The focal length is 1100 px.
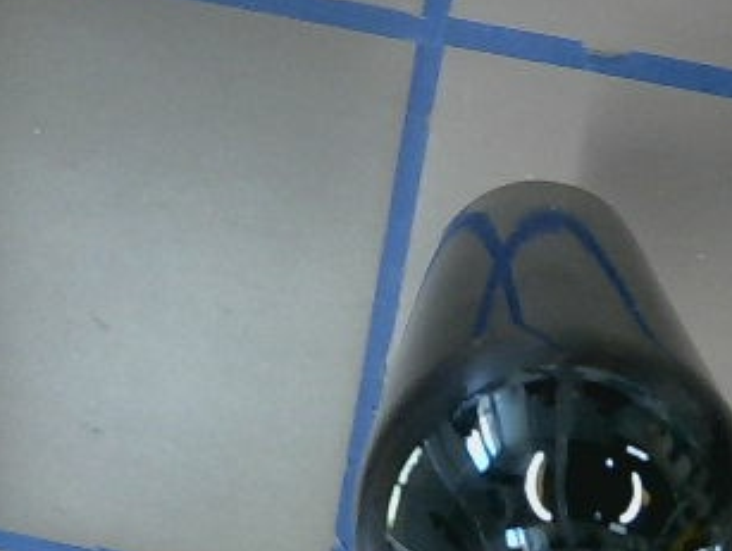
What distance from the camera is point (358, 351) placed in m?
0.43

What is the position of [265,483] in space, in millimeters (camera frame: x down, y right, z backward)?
(85, -41, -455)

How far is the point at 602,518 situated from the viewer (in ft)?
0.54

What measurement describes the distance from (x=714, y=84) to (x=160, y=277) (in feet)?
0.73

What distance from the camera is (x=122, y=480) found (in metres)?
0.47

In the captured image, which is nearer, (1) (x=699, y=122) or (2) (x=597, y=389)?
(2) (x=597, y=389)

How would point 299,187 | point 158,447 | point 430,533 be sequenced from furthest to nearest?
1. point 158,447
2. point 299,187
3. point 430,533

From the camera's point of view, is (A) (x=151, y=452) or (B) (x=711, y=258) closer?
(B) (x=711, y=258)

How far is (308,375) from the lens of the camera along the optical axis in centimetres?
44.1

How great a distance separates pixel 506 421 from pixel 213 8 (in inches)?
11.04

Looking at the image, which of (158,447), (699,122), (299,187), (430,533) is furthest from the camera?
(158,447)

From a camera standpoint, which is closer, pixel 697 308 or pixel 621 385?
pixel 621 385

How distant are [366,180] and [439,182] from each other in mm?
28

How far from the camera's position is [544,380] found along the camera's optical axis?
0.586 feet

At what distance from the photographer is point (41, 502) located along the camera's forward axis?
47.7cm

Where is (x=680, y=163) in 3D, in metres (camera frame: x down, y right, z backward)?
(-0.041, 0.115, -0.395)

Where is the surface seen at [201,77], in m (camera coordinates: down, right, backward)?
(-0.073, -0.060, -0.423)

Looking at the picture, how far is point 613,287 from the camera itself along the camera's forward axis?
0.735 feet

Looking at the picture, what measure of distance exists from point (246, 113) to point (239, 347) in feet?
0.30

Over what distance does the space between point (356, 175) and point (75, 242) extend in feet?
0.38

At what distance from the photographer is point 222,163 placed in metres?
0.43

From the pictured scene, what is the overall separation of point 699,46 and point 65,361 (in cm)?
27.6

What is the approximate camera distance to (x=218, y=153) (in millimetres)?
429
